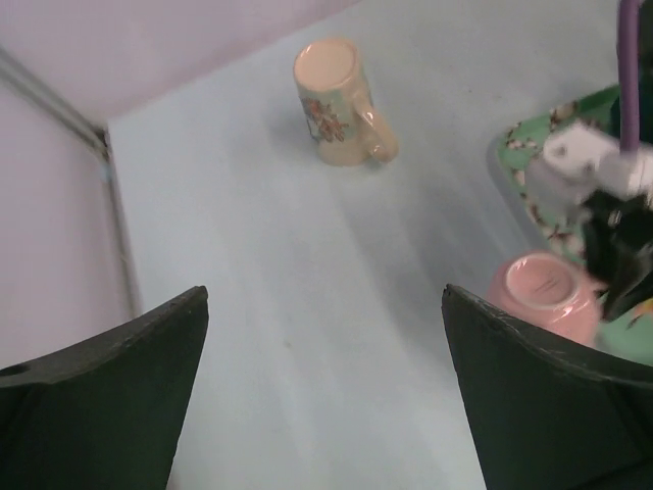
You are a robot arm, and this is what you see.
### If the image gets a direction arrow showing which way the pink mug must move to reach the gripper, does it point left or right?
left

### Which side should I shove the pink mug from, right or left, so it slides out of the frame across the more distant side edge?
right

